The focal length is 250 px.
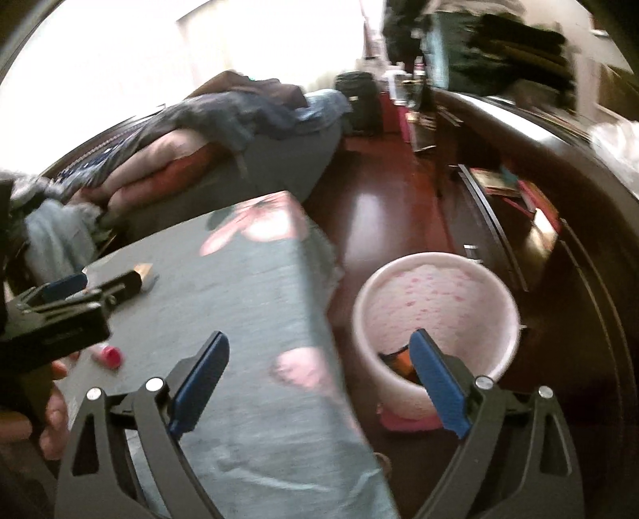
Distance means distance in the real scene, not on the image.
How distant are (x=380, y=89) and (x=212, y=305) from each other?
2832 mm

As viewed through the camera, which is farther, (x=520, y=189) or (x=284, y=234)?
(x=520, y=189)

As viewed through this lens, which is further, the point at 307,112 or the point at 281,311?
the point at 307,112

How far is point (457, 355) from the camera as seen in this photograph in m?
0.414

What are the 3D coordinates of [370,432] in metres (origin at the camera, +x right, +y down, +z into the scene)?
(0.130, 0.441, 0.507)

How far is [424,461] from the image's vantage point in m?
0.409

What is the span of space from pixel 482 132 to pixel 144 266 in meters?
0.773

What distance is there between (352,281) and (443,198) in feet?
2.160

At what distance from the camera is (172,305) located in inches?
9.92

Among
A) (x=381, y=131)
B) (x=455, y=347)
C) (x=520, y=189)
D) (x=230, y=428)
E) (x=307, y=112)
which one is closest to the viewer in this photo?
(x=230, y=428)

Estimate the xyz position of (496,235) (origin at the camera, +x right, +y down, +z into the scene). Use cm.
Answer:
(41.5, -5.9, 46.9)

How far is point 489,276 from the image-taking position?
11.41 inches

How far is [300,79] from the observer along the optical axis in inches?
93.75

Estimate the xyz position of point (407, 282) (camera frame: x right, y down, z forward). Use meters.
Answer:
(0.141, 0.036, 0.376)

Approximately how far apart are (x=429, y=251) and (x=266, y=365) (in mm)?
983

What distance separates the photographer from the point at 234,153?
557mm

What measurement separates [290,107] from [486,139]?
756 millimetres

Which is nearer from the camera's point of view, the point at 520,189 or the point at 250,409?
the point at 250,409

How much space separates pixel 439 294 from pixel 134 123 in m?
3.064

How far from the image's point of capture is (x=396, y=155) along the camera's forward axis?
191.6 cm

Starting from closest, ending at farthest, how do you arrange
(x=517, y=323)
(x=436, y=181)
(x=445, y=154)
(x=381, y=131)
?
(x=517, y=323)
(x=445, y=154)
(x=436, y=181)
(x=381, y=131)

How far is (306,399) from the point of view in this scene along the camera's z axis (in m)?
0.152

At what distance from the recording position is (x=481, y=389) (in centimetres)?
6.0
